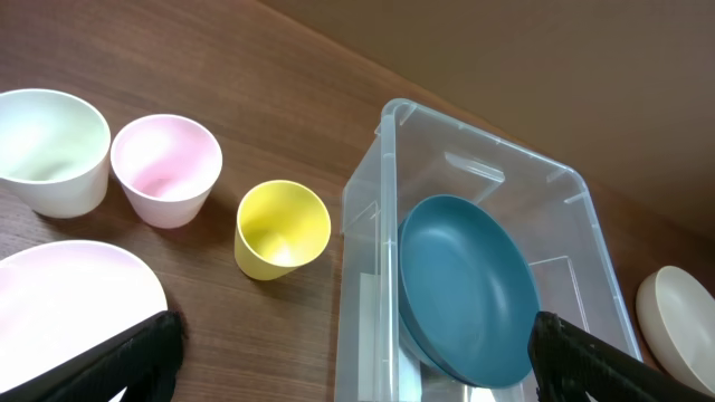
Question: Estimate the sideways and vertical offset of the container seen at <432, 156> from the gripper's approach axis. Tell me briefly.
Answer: Move 8.1 centimeters to the right and 5.8 centimeters down.

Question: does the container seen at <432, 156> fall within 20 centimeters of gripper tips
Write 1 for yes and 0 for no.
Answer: 0

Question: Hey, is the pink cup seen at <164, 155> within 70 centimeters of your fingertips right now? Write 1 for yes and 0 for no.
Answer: 1

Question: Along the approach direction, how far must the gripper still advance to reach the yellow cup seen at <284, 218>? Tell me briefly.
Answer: Looks like 23.5 centimeters.

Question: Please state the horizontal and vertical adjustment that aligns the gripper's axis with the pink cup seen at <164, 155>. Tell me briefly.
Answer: Shift 17.2 centimeters to the left and 3.2 centimeters down.

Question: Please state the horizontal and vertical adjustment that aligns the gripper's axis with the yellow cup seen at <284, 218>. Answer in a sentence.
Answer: Move the gripper 7.1 centimeters to the left and 9.6 centimeters down.

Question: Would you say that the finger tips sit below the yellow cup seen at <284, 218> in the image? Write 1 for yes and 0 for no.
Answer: 1.

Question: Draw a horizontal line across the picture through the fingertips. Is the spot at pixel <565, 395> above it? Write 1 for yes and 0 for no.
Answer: 0.

